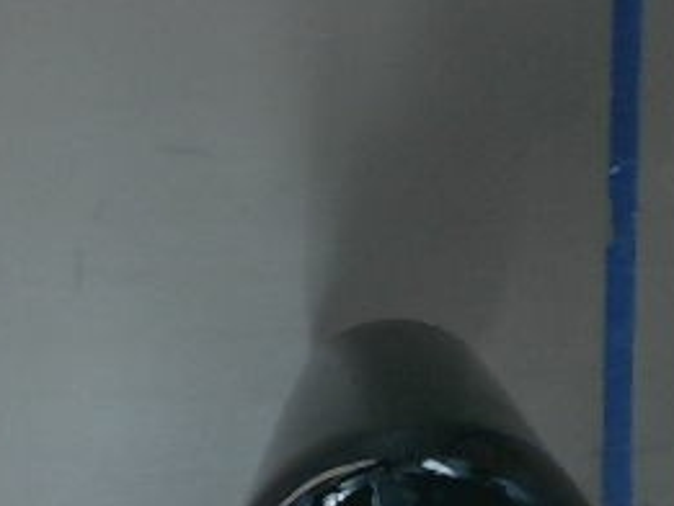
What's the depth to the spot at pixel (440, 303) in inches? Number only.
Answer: 15.8
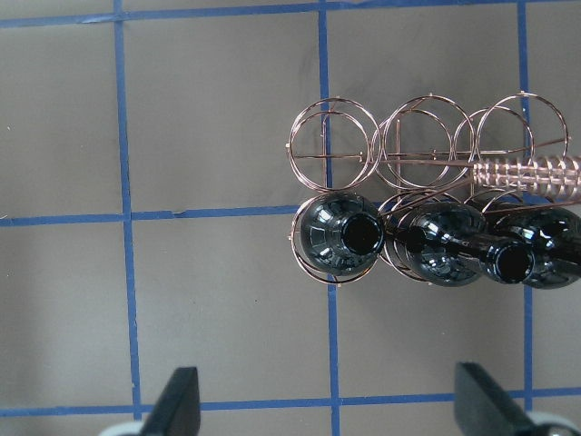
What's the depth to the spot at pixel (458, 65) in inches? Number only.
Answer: 19.5
